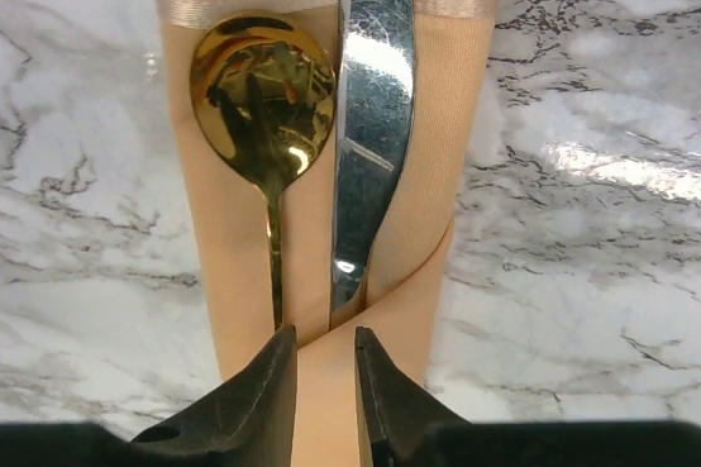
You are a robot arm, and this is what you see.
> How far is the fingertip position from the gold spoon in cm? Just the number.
7.5
